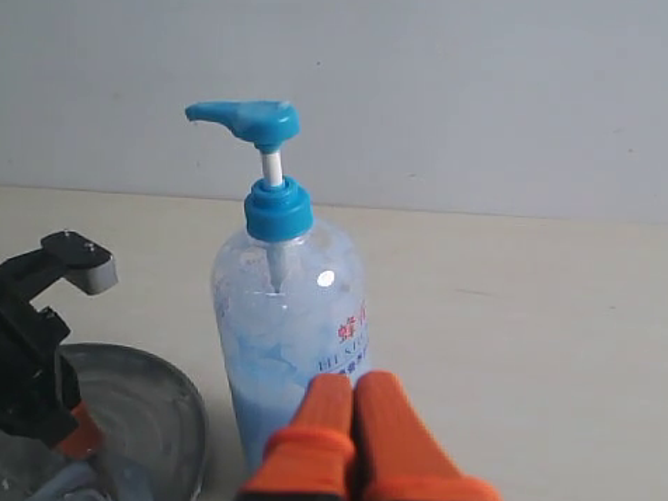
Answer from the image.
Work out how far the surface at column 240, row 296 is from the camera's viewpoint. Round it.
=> 37 cm
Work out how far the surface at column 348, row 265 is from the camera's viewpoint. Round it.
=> 38 cm
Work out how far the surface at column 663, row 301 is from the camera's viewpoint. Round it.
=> 60 cm
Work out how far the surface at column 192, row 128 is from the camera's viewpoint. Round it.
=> 77 cm
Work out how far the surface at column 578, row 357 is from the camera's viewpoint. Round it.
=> 55 cm
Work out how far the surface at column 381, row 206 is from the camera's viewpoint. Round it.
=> 77 cm
